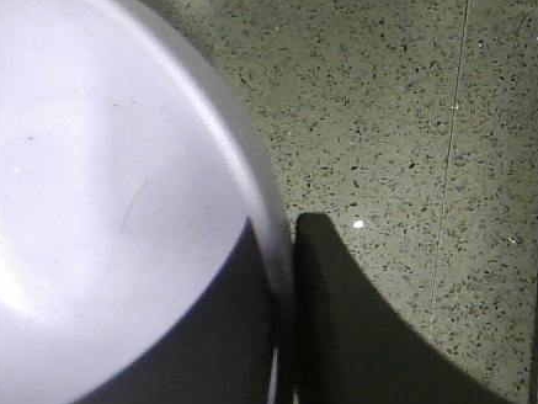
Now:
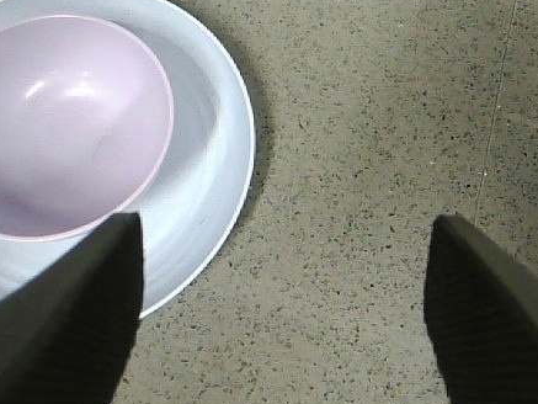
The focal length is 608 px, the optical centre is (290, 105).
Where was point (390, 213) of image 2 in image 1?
[353, 167]
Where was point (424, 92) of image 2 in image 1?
[380, 21]
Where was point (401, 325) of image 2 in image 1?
hidden
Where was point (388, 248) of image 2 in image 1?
[353, 207]
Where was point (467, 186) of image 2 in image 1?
[437, 125]
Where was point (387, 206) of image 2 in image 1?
[348, 160]
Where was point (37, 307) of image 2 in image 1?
on the gripper
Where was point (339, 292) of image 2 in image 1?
hidden
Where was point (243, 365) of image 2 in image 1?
hidden
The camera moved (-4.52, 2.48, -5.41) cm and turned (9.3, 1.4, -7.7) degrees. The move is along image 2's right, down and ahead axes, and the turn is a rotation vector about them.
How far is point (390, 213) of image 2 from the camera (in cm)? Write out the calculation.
Match in image 1: (353, 167)
Lens distortion: small
Corrected for the turn = (353, 167) rotated by (-9.3, -1.4, 7.7) degrees = (324, 276)
Disparity in x = 324 − 390 = -66 px
Pixels from centre = 324 − 290 = 34 px
Depth = (focal length × move right − pixels from centre × move ahead) / disparity = (608 × (-4.52) − 34 × (-5.41)) / (-66) = (-2748.16 − (-183.94)) / (-66) = -2564.22 / (-66) = 38.9 cm
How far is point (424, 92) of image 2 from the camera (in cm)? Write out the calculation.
Match in image 1: (380, 21)
Lens distortion: small
Corrected for the turn = (380, 21) rotated by (-9.3, -1.4, 7.7) degrees = (368, 132)
Disparity in x = 368 − 424 = -56 px
Pixels from centre = 368 − 290 = 78 px
Depth = (focal length × move right − pixels from centre × move ahead) / disparity = (608 × (-4.52) − 78 × (-5.41)) / (-56) = (-2748.16 − (-421.98)) / (-56) = -2326.18 / (-56) = 41.5 cm
